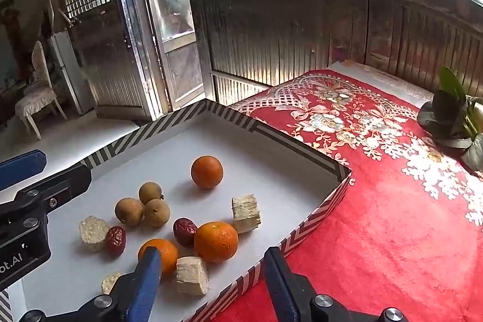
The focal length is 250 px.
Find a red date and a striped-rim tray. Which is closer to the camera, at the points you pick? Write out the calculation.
Red date: at (184, 231), depth ~ 20.2 cm
Striped-rim tray: at (303, 146), depth ~ 23.9 cm
Compare the depths: 20.2 < 23.9
Closer to the camera: red date
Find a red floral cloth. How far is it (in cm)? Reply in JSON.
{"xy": [387, 227], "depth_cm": 19.2}
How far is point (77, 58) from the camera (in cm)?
189.5
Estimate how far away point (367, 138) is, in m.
0.287
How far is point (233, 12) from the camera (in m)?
0.807
